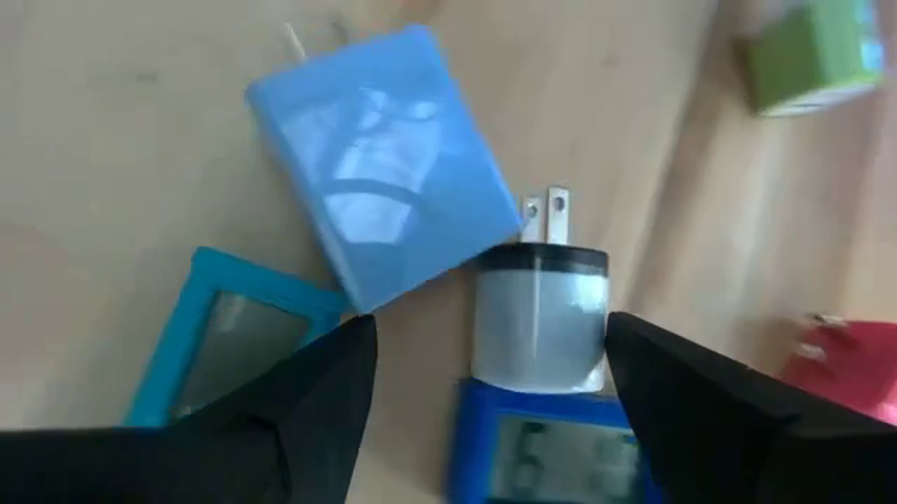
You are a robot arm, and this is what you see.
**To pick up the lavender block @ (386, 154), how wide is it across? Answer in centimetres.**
I'd say 4.4 cm.

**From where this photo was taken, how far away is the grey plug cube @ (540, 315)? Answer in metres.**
0.105 m, roughly.

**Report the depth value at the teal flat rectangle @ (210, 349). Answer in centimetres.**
The camera is 10.5 cm from the teal flat rectangle @ (210, 349).

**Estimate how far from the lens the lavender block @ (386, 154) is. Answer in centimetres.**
Looks like 10.3 cm.

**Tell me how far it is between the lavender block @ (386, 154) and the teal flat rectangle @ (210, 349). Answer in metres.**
Roughly 0.061 m in a straight line.

